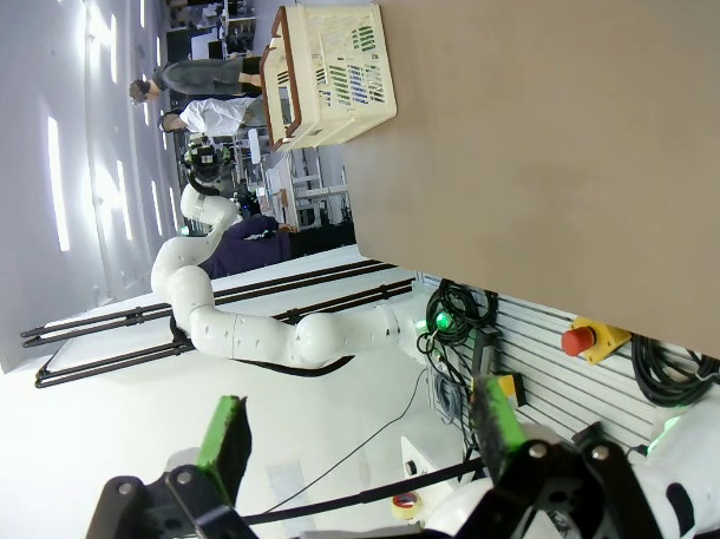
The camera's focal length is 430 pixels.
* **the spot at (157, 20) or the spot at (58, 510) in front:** The spot at (58, 510).
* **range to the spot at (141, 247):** 16.9 feet.
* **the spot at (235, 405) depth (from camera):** 0.4 feet.
